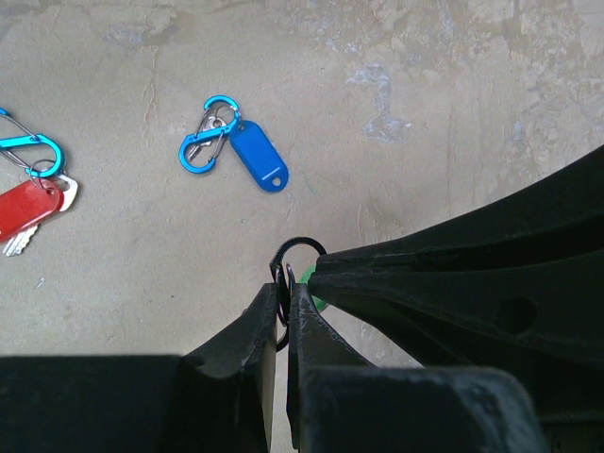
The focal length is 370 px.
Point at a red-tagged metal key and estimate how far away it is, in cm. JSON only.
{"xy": [28, 203], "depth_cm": 19.8}
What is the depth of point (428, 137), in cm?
26.5
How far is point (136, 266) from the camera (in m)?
0.21
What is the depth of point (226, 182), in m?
0.23
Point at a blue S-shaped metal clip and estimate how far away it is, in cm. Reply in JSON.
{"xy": [204, 136], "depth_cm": 22.2}
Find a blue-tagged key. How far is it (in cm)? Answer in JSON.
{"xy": [250, 142], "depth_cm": 22.7}
